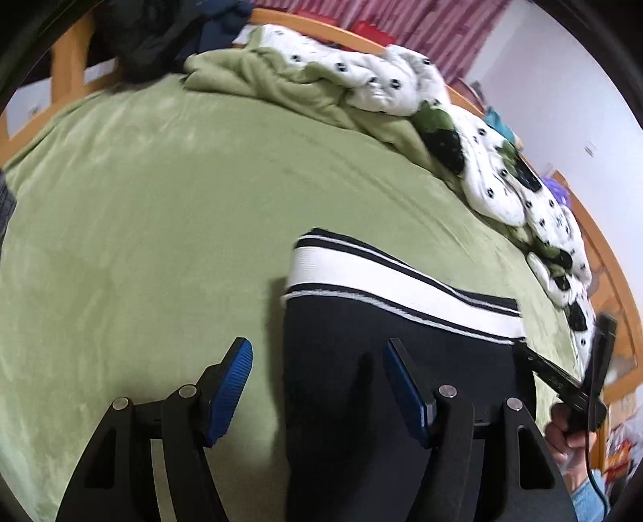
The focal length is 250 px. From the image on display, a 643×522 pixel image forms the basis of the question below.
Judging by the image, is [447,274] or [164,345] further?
[447,274]

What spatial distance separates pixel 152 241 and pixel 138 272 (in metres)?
0.036

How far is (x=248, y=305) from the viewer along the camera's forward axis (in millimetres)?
201

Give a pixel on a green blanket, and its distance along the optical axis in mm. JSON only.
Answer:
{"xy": [281, 80], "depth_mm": 421}

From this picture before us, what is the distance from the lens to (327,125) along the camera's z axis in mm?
486

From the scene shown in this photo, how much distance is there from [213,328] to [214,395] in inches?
4.61

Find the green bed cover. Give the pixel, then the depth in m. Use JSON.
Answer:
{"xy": [141, 241], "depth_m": 0.190}

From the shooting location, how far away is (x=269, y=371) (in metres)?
0.177

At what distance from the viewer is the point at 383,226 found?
0.337m

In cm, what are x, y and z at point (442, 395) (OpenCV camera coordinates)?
(4.3, 4.0, 7.1)

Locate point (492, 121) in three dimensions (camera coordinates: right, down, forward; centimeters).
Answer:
(66.3, -59.9, 61.5)

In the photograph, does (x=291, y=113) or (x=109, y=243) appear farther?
(x=291, y=113)

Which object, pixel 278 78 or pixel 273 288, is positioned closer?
pixel 273 288

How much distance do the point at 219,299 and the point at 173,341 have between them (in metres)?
0.053

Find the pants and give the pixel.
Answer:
[382,361]

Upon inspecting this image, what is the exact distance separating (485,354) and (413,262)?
0.526ft

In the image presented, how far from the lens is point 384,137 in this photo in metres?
0.520

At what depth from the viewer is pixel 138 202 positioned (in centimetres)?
21.0

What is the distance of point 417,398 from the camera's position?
73 mm

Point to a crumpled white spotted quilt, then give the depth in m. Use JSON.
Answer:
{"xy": [462, 133], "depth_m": 0.511}

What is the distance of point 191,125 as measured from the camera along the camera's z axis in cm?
32.2
